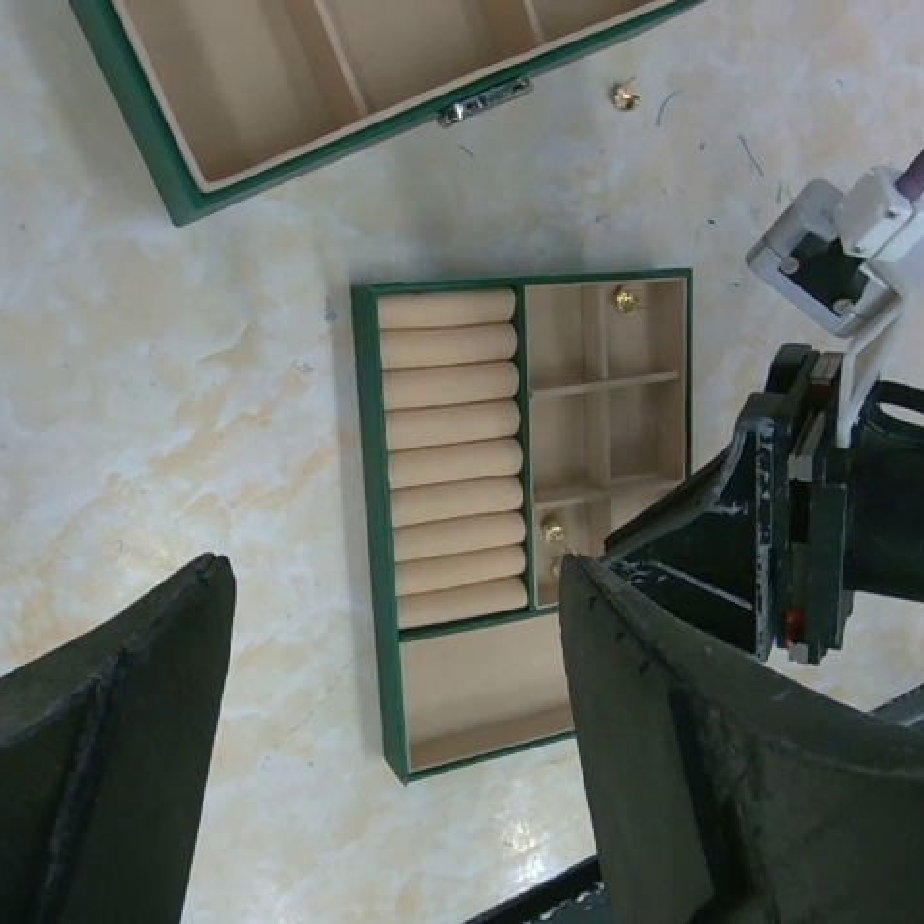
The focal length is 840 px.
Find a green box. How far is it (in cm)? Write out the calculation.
Position in the image: (473, 683)
Edge pixels: (521, 279), (545, 741)
Apparent span = √((545 - 521)² + (741 - 279)²) = 463 px
Physical span ≈ 21.7 cm
Depth = focal length · physical span / apparent span = 840 · 21.7 / 463 = 39.4 cm
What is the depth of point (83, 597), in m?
0.329
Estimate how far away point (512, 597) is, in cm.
37.3
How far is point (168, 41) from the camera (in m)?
0.305
